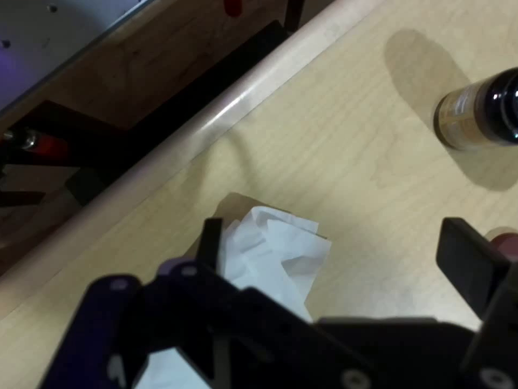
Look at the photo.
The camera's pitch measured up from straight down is 4°.
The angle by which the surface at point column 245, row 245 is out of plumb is 85°.
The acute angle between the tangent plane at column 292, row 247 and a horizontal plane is 34°.
